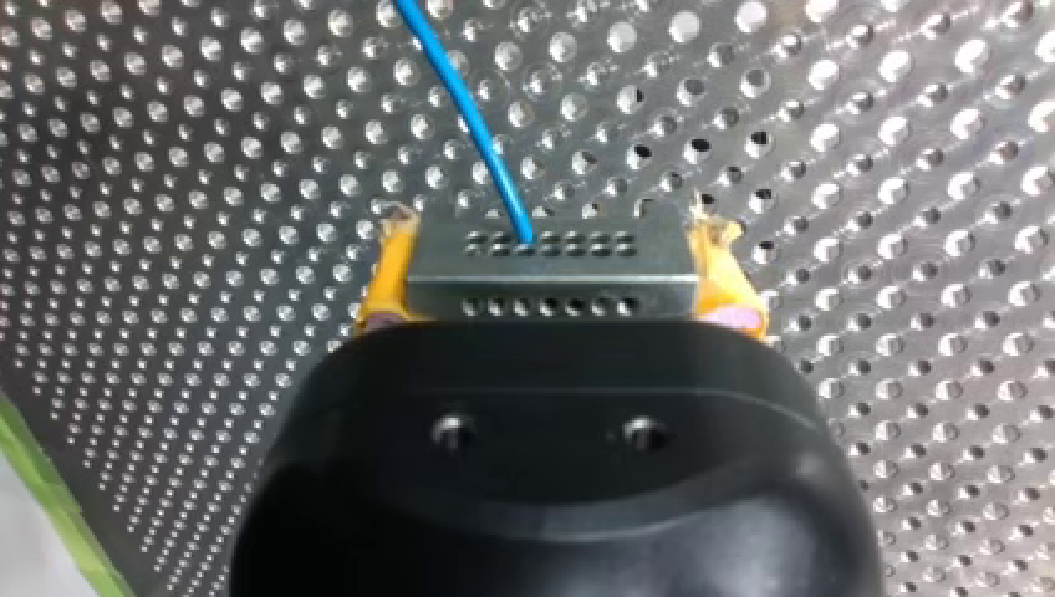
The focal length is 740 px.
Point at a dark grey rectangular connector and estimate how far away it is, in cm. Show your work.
Position in the image: (605, 267)
Opposite edges: (411, 262), (692, 262)
Size in the image = 692 - 411 = 281 px
Physical size ≈ 4.6 cm
Depth = focal length * physical size / size in the image = 740 * 4.6 / 281 = 12.1 cm
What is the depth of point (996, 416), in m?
0.274
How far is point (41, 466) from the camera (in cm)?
51.0
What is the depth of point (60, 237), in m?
0.379
